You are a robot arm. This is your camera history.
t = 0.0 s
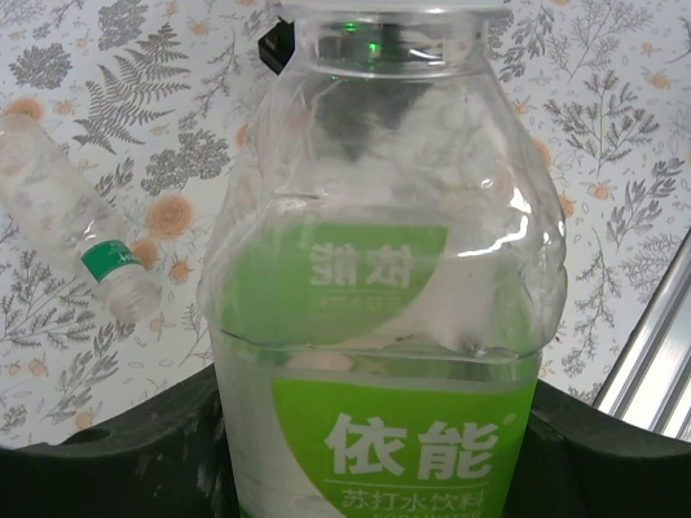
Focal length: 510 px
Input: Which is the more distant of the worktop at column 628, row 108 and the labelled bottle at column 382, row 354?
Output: worktop
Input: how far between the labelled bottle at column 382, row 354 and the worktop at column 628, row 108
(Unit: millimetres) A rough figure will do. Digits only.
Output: 495
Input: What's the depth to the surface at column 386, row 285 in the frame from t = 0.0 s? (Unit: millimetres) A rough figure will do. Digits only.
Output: 80
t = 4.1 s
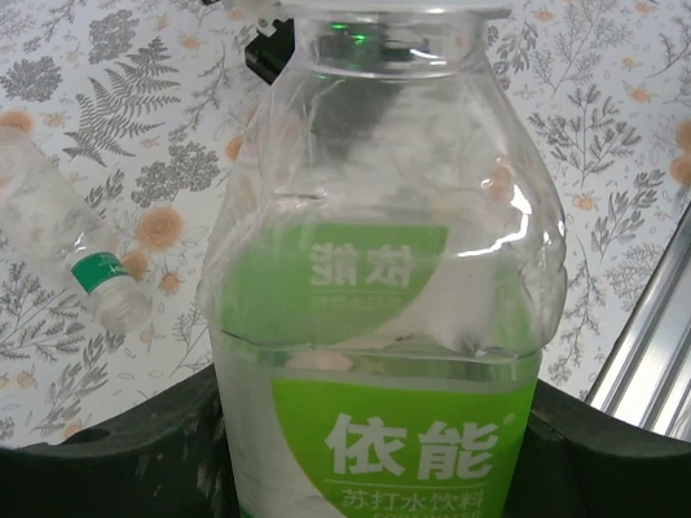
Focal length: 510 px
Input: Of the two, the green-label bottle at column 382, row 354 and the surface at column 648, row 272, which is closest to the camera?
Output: green-label bottle at column 382, row 354
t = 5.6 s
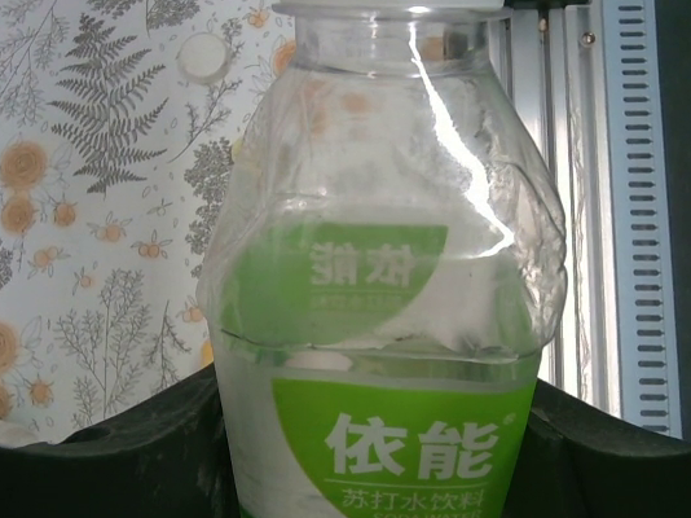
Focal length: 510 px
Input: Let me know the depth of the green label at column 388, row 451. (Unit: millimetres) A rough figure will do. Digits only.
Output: 74
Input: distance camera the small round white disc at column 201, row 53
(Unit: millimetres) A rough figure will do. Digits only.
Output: 423
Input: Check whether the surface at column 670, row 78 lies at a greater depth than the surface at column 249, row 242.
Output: Yes
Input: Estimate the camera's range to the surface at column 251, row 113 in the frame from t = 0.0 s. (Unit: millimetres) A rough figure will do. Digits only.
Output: 492
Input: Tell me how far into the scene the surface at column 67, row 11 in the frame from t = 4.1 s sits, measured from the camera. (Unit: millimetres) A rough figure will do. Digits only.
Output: 563
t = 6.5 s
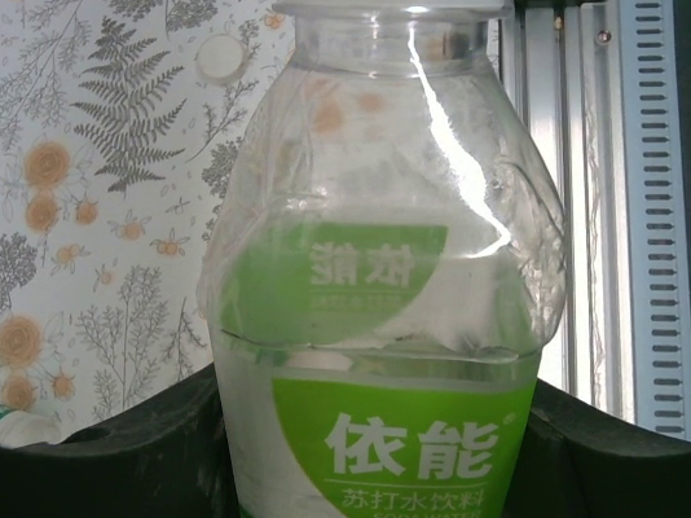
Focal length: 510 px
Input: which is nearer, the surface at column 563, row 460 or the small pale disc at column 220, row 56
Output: surface at column 563, row 460
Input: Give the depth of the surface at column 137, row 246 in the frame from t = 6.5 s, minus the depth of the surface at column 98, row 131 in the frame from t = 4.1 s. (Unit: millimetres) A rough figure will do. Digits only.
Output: -90
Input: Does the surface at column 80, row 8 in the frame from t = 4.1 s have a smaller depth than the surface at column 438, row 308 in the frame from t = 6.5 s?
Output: No
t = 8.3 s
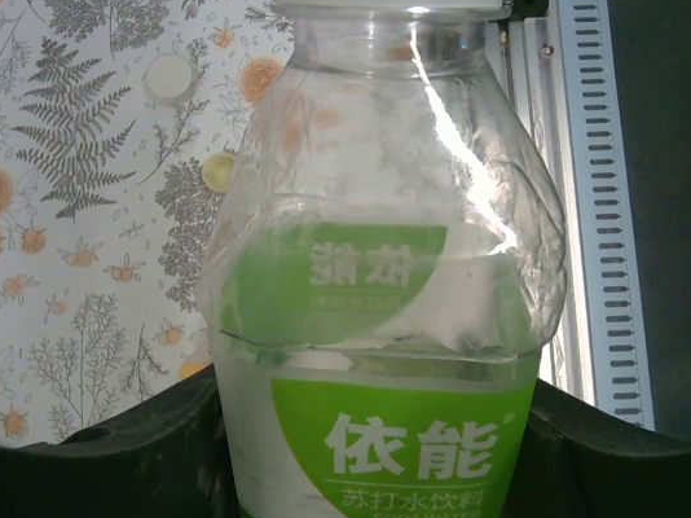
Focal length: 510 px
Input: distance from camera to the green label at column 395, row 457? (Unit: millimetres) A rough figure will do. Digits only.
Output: 74
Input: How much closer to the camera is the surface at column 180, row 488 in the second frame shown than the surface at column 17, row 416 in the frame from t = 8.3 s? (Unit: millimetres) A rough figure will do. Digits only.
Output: 309
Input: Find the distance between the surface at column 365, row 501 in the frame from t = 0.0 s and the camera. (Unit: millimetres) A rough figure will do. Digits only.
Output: 84
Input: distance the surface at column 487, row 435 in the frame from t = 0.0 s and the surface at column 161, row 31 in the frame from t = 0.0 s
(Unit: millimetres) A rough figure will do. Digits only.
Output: 566
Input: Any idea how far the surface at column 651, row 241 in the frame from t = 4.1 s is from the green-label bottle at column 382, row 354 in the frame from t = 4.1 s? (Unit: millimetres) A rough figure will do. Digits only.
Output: 451
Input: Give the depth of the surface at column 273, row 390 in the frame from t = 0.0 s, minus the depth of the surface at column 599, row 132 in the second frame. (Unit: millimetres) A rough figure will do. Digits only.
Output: -395
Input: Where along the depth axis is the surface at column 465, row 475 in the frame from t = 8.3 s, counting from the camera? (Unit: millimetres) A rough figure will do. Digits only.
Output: 77
